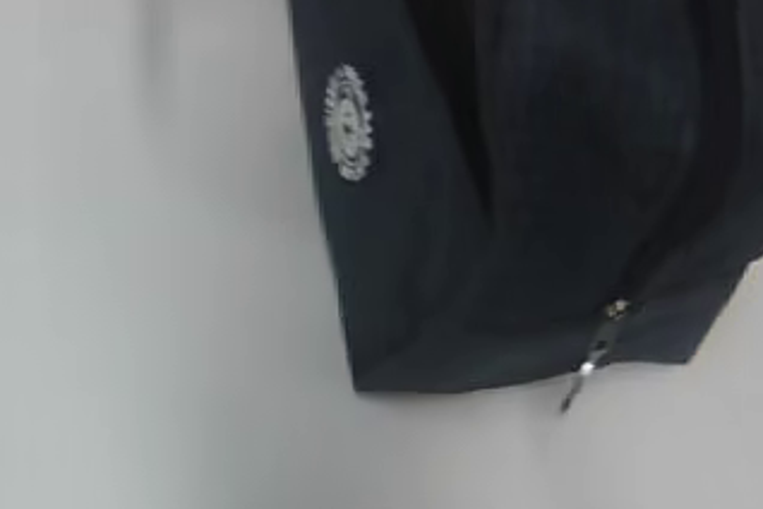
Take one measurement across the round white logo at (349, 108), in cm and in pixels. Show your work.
Actual span ≈ 3.5 cm
Opposite edges: (349, 66), (349, 181)
Span in the image = 181 − 66 = 115 px
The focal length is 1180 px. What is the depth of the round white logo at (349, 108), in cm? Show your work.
Depth = focal length × actual span / span in the image = 1180 × 3.5 / 115 = 35.9 cm
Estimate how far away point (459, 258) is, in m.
0.30
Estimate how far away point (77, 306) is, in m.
0.39
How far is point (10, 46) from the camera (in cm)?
41.8
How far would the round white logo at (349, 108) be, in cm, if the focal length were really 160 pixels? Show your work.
Depth = focal length × actual span / span in the image = 160 × 3.5 / 115 = 4.9 cm
